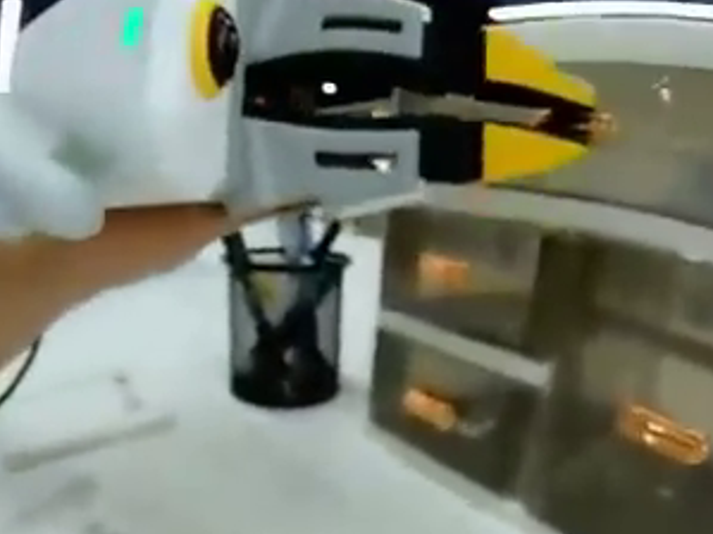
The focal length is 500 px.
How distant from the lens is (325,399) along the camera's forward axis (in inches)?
13.35

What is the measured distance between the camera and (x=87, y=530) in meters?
0.167

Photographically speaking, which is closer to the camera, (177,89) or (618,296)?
(177,89)

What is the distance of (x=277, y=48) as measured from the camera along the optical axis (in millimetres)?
158

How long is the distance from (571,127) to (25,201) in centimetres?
18.0

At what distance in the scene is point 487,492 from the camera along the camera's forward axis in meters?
0.222

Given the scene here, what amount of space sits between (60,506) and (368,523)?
0.504 ft

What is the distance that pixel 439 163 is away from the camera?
0.169m

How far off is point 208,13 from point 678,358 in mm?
180

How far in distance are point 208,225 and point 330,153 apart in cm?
5.3

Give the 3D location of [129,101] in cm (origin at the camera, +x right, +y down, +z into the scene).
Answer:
(-4.7, -3.8, 9.7)

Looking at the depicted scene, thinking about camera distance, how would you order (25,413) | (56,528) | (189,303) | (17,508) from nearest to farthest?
(56,528), (17,508), (25,413), (189,303)

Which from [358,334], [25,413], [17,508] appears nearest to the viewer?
[17,508]

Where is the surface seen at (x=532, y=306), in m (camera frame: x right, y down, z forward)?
(0.074, 0.014, 0.206)

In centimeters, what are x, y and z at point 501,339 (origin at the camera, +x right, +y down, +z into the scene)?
(6.5, 3.1, 21.9)

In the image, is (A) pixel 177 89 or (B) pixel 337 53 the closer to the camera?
(A) pixel 177 89

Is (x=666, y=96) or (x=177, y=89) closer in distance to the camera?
(x=177, y=89)

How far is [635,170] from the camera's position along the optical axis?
0.548 ft

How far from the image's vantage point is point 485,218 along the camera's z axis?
0.223 m

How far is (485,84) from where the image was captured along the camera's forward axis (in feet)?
0.553

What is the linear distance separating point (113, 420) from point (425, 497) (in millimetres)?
194

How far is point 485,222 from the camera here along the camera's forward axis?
22.4cm

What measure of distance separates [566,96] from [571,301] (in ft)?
0.268
